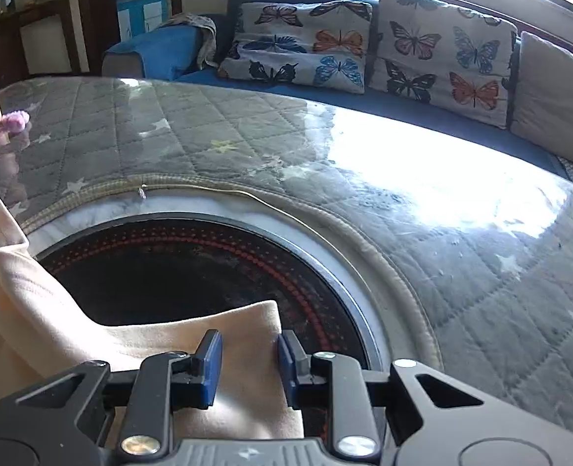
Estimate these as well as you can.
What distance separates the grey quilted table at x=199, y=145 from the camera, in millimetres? 315 millimetres.
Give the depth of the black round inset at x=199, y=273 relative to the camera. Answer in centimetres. Roughly 20.5 centimetres.
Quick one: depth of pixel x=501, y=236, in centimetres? That's 24.7 centimetres.
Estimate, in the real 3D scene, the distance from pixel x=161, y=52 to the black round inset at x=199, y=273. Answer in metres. My estimate is 1.335 metres.
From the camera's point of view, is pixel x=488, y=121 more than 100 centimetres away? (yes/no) Yes.
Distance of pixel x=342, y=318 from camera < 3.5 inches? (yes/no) No.
